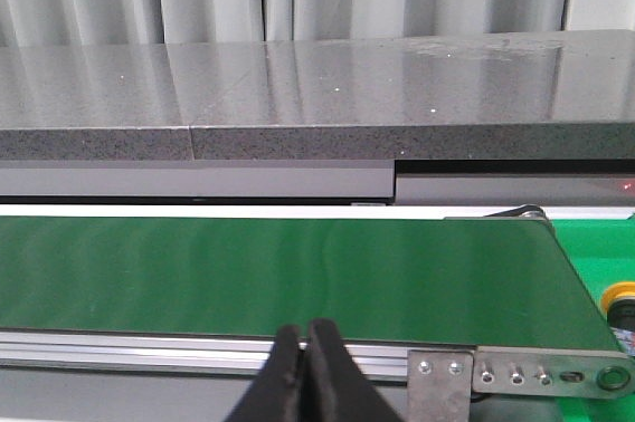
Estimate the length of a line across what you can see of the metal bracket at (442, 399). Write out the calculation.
Physical span ~ 3.3 cm
Edge pixels: (408, 399), (470, 399)
Apparent span = 470 - 408 = 62 px
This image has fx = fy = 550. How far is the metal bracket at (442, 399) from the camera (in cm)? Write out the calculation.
Depth = focal length * physical span / apparent span = 550 * 3.3 / 62 = 29.3 cm
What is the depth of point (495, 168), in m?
0.602
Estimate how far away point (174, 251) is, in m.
0.404
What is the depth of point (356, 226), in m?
0.428
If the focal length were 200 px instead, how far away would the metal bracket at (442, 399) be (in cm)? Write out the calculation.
Depth = focal length * physical span / apparent span = 200 * 3.3 / 62 = 10.6 cm
